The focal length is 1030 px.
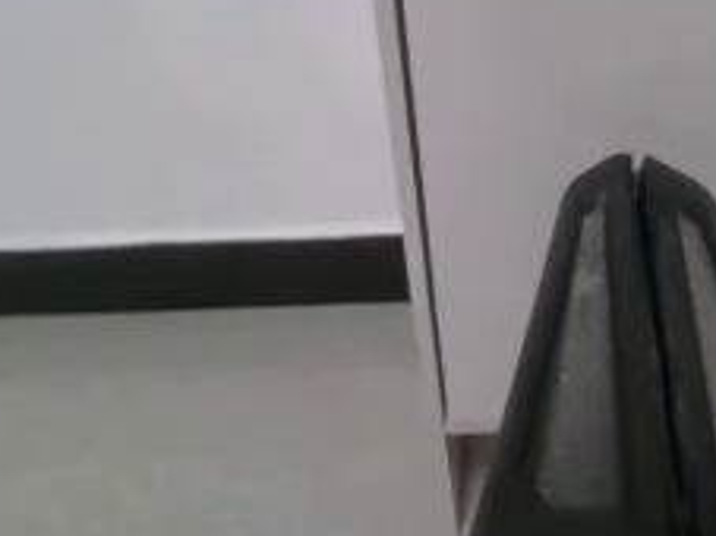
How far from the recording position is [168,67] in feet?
2.497

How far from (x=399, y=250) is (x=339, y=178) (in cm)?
7.8

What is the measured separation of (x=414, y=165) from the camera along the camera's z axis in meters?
0.479

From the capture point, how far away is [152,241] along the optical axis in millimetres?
857

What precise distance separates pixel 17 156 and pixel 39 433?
0.689 ft

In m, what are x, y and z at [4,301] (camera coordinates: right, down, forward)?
(-0.282, 0.026, 0.895)

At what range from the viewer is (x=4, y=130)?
2.654ft

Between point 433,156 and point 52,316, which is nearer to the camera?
point 433,156

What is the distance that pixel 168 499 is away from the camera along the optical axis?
76.9cm

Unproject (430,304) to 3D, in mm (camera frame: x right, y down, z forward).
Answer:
(38, 19, 537)

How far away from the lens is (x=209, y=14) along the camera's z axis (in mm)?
730

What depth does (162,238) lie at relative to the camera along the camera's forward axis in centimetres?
85.5

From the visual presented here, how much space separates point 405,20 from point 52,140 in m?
0.450

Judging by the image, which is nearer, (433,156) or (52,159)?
(433,156)

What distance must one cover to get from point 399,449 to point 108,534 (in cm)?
20.8

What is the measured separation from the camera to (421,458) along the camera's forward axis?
2.502 ft

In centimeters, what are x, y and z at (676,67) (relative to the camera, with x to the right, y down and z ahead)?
(14.1, -9.0, 43.7)

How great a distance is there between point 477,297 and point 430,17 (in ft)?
0.535

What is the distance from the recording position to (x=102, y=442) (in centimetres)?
81.3

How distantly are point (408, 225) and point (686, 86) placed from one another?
0.148 meters
